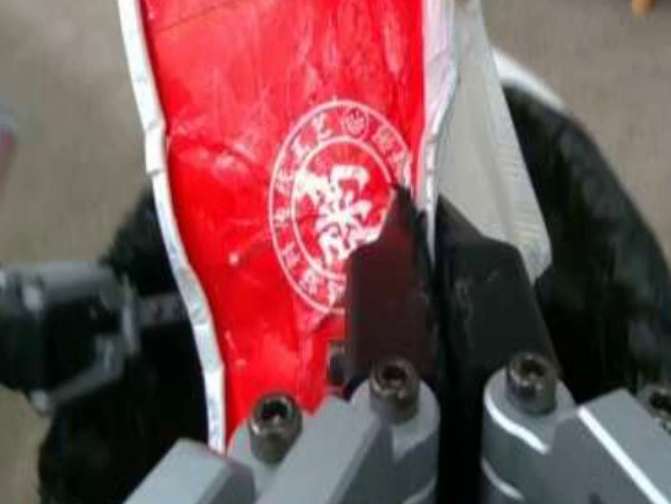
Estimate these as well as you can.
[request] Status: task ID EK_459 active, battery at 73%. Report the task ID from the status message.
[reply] EK_459
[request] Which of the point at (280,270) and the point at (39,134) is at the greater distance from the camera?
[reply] The farther one is the point at (39,134).
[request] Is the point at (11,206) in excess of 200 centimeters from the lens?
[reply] nope
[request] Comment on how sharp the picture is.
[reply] The image is rather soft overall, with the background noticeably blurred.
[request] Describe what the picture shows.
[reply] A gripper with dark jaws and grey fittings holds a wrinkled red packet with a white round emblem, with crinkled black plastic behind it.
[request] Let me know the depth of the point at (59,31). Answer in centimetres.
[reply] Estimated at 152.4 centimeters.
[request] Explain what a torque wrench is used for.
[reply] It tightens a bolt or nut to a specific torque so it is neither too loose nor too tight.
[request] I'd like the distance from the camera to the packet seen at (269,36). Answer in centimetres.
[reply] Around 15.0 centimeters.
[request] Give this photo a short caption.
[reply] Gripper holding a red packet
